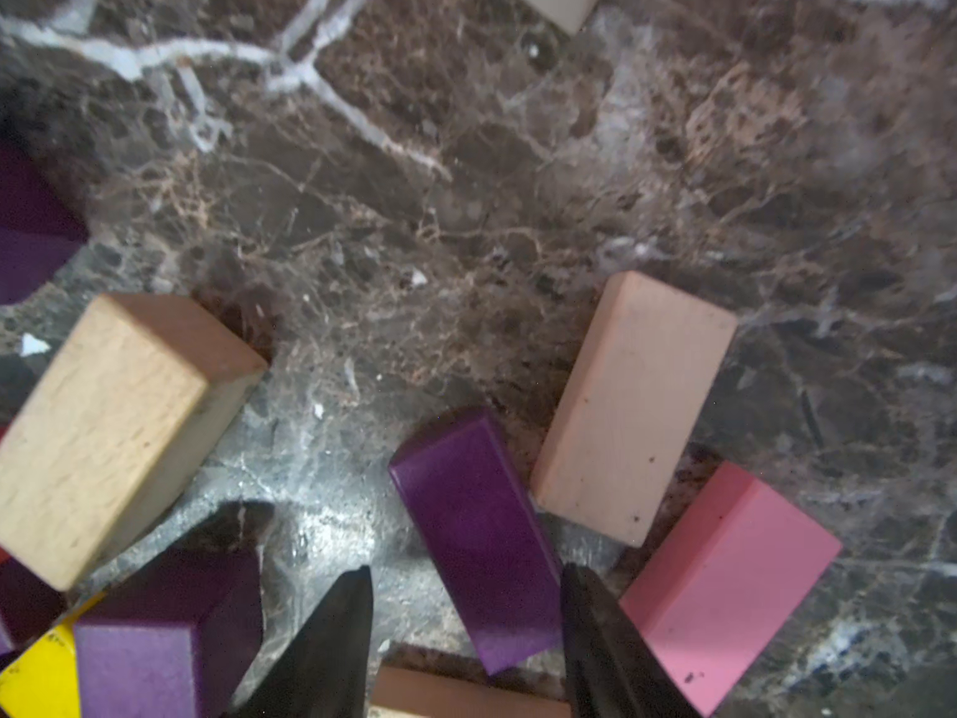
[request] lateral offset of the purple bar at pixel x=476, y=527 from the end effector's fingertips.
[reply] 0.3 cm right
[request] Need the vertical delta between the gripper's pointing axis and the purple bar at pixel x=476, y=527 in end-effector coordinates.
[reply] 0.8 cm up
